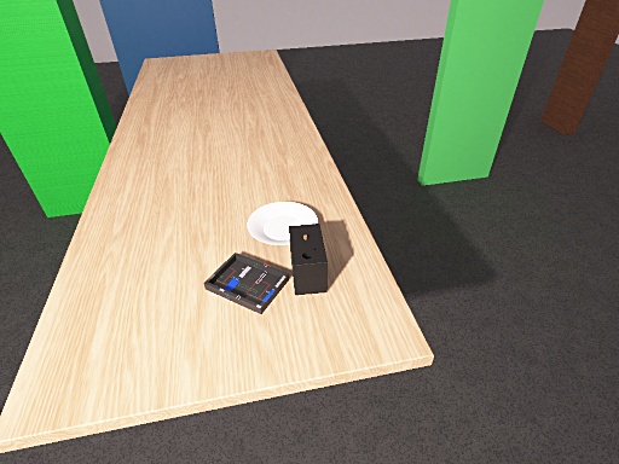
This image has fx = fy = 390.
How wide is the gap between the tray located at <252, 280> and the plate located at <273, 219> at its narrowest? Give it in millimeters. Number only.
48
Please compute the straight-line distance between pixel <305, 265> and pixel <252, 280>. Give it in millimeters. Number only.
127
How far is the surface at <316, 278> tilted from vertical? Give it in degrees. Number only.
0
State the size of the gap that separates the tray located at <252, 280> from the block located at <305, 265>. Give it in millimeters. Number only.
7
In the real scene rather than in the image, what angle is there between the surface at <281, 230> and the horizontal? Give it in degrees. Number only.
0
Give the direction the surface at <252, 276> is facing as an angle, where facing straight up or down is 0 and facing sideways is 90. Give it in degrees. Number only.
0
